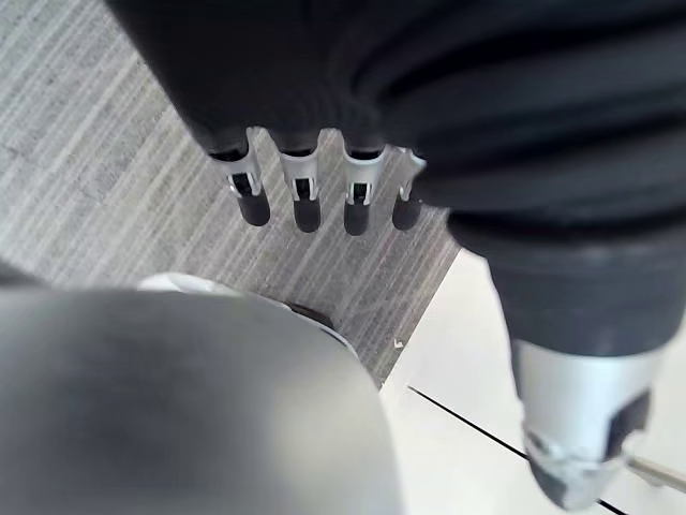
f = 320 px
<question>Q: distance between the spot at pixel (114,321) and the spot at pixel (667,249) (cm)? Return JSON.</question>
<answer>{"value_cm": 13.3}</answer>
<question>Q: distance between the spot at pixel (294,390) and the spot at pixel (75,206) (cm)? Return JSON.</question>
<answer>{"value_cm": 65.0}</answer>
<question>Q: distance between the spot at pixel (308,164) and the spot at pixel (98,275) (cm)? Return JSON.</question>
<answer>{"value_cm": 57.5}</answer>
